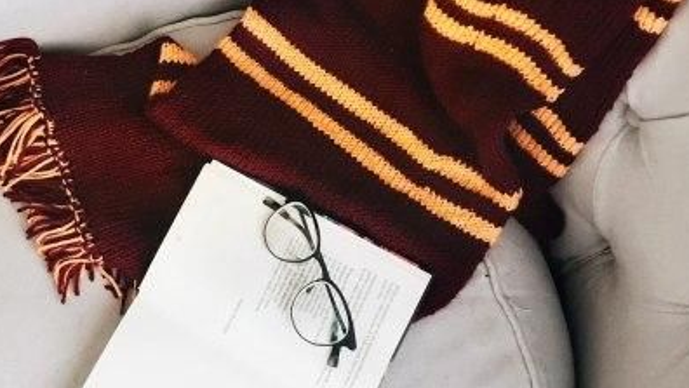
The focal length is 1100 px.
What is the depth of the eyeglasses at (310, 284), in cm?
80.0
